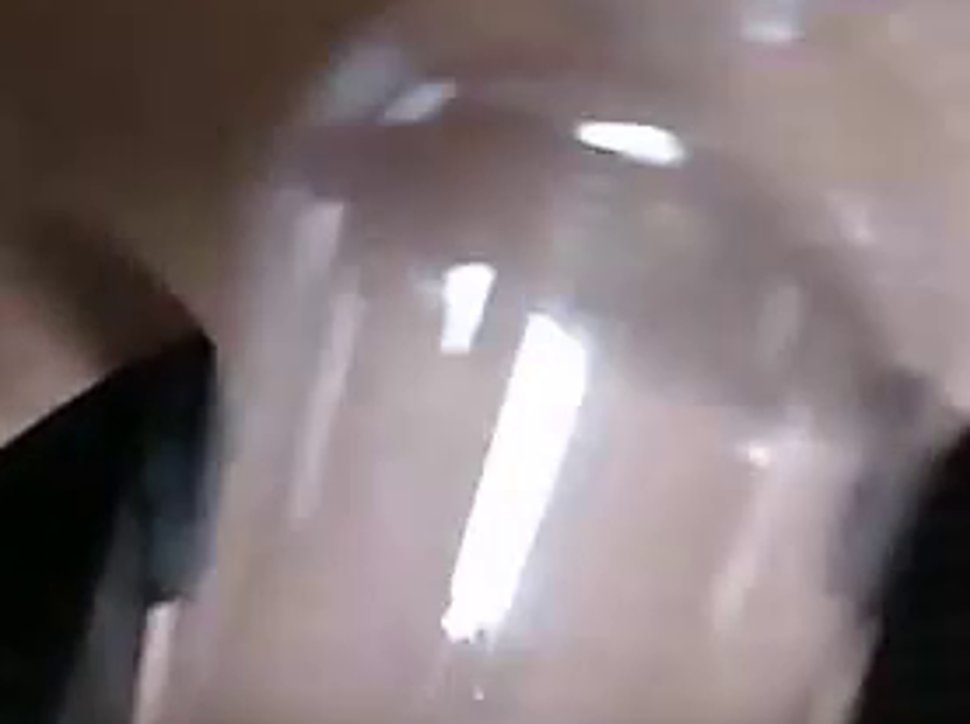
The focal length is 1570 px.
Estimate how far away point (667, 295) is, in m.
0.12
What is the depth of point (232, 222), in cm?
13.0
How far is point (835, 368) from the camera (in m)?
0.12
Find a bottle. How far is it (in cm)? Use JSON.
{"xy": [590, 351], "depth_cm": 12.2}
